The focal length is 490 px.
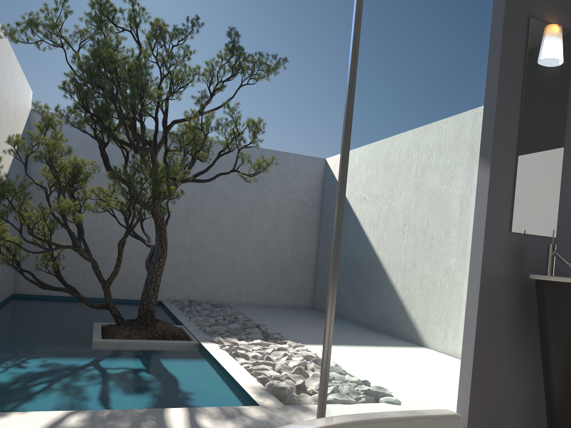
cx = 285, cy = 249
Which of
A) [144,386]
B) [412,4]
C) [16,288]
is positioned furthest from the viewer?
[16,288]

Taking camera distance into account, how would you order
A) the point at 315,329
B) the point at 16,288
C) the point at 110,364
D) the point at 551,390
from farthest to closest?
the point at 16,288, the point at 315,329, the point at 110,364, the point at 551,390

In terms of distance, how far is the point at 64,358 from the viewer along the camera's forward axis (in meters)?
4.01

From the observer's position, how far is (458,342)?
293 centimetres

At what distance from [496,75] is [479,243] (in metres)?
0.98

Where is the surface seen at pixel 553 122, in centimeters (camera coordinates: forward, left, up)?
(299, -163, 77)

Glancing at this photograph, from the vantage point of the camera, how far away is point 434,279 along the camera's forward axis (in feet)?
9.39

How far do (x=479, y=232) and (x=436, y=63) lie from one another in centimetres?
100

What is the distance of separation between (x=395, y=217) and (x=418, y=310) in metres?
0.56

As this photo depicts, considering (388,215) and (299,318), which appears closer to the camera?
(388,215)

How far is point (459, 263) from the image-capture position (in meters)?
2.93

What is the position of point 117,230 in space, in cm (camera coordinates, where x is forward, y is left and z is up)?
(779, 265, 31)

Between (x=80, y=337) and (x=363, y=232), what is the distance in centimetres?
340

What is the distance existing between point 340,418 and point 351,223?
1.94 metres

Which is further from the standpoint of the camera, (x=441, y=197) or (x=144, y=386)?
(x=144, y=386)

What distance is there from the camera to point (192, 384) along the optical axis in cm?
361

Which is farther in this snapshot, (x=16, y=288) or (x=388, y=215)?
(x=16, y=288)

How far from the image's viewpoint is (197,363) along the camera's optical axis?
425cm

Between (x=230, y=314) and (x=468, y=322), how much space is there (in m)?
4.60

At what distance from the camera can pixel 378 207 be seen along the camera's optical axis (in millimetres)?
2719

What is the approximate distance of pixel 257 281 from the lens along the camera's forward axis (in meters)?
8.63

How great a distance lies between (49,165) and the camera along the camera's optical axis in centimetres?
427

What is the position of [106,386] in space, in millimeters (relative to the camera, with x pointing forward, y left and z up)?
(3365, 1219, -933)
